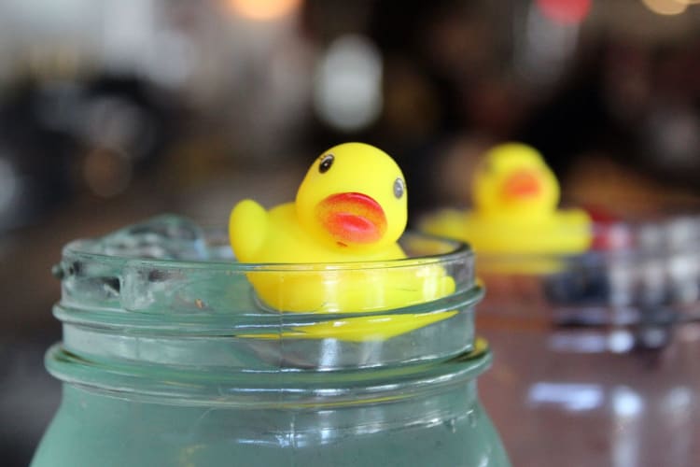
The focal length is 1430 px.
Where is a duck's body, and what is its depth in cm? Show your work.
Location: (339, 247)
Endpoints: (242, 201), (430, 322)
Size in the image = sqrt((430 - 242)**2 + (322 - 201)**2) = 224 px
Actual size ~ 3.8 cm
Depth = focal length * actual size / size in the image = 1430 * 3.8 / 224 = 24.3 cm
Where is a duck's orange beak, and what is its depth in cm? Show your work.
Location: (352, 218)
Endpoints: (316, 208), (385, 227)
Size in the image = sqrt((385 - 316)**2 + (227 - 208)**2) = 72 px
Actual size ~ 1.2 cm
Depth = focal length * actual size / size in the image = 1430 * 1.2 / 72 = 23.8 cm
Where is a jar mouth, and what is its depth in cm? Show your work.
Location: (270, 383)
Endpoints: (49, 372), (490, 364)
Size in the image = sqrt((490 - 49)**2 + (372 - 364)**2) = 441 px
Actual size ~ 7.2 cm
Depth = focal length * actual size / size in the image = 1430 * 7.2 / 441 = 23.3 cm
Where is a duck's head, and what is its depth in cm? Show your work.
Location: (353, 198)
Endpoints: (297, 191), (406, 205)
Size in the image = sqrt((406 - 297)**2 + (205 - 191)**2) = 110 px
Actual size ~ 1.9 cm
Depth = focal length * actual size / size in the image = 1430 * 1.9 / 110 = 24.7 cm
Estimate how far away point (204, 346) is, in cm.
23.7
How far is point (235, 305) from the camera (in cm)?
23.7
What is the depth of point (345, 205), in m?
0.24
